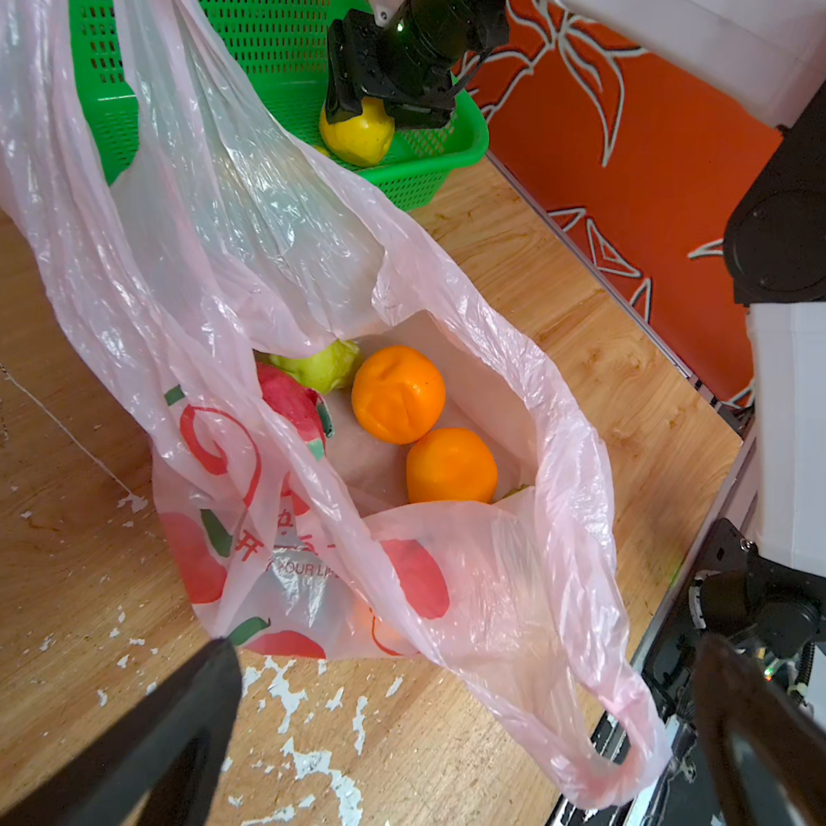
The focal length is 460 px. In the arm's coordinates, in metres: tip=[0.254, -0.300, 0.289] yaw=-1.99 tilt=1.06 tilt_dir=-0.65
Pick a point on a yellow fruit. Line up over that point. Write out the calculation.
Yellow fruit: pixel (356, 133)
Going straight down, the gripper lands at: (306, 691)
Offset right in the picture ≈ -0.037 m (as if seen from straight overhead; perspective puts the point's pixel right of the landing spot)
Offset up in the picture ≈ 0.408 m
Picture right, in the arm's axes = (cos(yaw), sin(yaw)) = (cos(-1.99), sin(-1.99)) = (-0.407, -0.913)
Picture up, in the arm's axes = (-sin(yaw), cos(yaw)) = (0.913, -0.407)
Move = offset right × picture right + offset up × picture up = -0.037 × (-0.407, -0.913) + 0.408 × (0.913, -0.407) = (0.388, -0.132) m
Target = tip + move = (0.254, -0.300) + (0.388, -0.132) = (0.642, -0.432) m
Length of the move = √(0.388² + (-0.132)²) = 0.410 m
Lined up before moving (within 0.02 m)? 0.410 ≥ 0.02, so no
